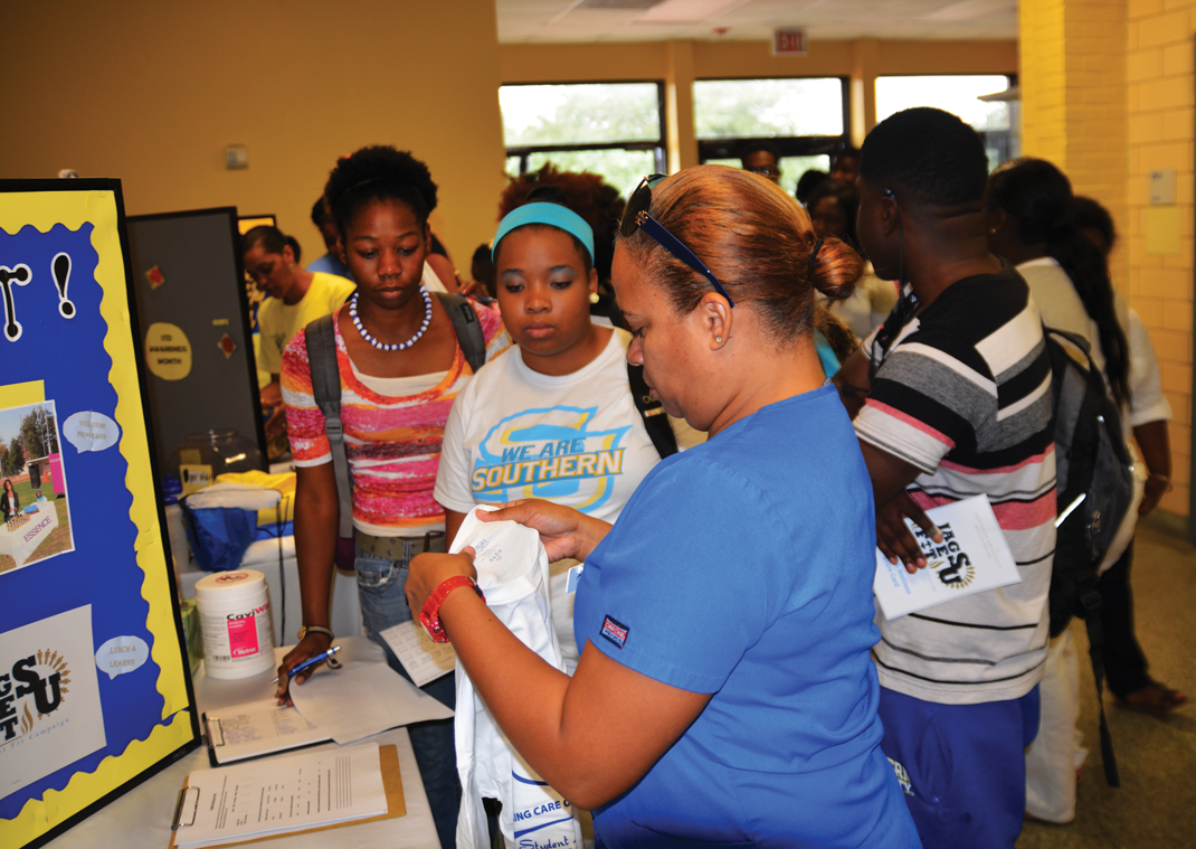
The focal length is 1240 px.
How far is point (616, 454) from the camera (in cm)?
191.0
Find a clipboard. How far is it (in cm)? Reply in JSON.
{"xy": [388, 783], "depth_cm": 164.0}
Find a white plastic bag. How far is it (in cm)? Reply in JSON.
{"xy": [474, 719], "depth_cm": 147.6}
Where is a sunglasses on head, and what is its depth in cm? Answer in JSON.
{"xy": [662, 234], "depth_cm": 124.9}
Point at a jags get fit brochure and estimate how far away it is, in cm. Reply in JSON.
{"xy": [949, 560], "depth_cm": 168.3}
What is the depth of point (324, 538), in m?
2.20
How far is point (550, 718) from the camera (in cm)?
118.8
